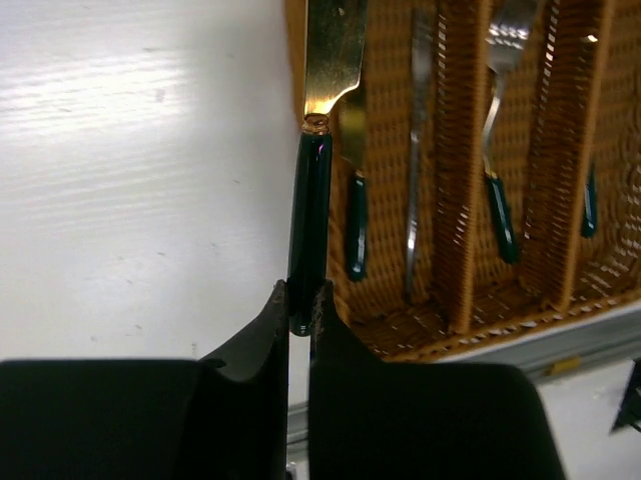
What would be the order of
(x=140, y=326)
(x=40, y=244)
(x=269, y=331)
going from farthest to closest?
(x=140, y=326), (x=40, y=244), (x=269, y=331)

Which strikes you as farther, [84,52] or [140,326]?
[140,326]

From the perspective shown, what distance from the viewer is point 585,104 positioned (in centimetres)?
25.5

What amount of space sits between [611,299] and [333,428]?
1.238ft

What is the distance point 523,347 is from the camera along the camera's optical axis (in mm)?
412

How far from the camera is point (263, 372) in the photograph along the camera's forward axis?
0.067 m

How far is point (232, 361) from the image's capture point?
2.98 inches

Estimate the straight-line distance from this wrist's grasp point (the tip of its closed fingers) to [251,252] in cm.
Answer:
14.7

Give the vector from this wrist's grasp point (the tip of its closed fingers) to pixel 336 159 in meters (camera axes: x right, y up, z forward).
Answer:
(0.017, 0.074, 0.121)

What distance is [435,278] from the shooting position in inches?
12.56

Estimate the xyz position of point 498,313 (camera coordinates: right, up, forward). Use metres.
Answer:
(0.144, -0.057, 0.317)

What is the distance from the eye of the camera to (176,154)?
0.251 m

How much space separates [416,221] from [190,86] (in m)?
0.183

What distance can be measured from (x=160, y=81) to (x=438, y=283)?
24.4cm

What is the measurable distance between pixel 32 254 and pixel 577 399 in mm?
558

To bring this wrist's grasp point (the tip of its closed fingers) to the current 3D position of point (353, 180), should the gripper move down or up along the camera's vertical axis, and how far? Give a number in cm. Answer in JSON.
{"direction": "up", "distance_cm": 6.1}

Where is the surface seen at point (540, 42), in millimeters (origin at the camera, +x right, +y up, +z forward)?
(156, 143, 277)

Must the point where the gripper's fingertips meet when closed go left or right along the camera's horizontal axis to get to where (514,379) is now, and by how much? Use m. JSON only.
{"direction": "right", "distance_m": 0.023}

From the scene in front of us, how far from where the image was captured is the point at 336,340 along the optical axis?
9.0 cm

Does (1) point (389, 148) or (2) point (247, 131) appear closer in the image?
(2) point (247, 131)

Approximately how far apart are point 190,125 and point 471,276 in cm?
21.0

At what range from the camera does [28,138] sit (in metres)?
0.226

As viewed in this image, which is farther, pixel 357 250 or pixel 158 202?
pixel 357 250

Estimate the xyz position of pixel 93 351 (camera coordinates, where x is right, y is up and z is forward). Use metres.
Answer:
(-0.167, -0.080, 0.286)

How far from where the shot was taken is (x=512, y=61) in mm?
273

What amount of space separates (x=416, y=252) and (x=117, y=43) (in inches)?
9.58

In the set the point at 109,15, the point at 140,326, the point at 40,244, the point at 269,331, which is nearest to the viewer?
the point at 269,331
